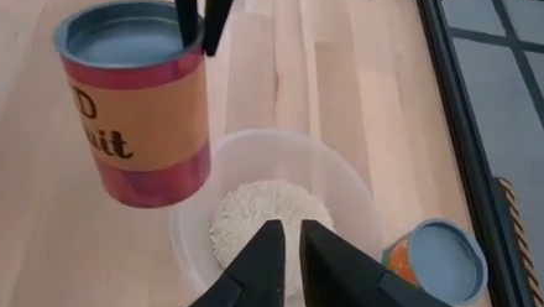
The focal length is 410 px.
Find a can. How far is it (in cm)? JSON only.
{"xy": [135, 72], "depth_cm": 16.0}
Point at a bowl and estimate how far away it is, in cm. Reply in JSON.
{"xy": [259, 155], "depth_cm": 35.3}
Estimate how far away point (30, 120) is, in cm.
34.1
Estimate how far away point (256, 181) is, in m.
0.347
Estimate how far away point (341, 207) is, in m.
0.346
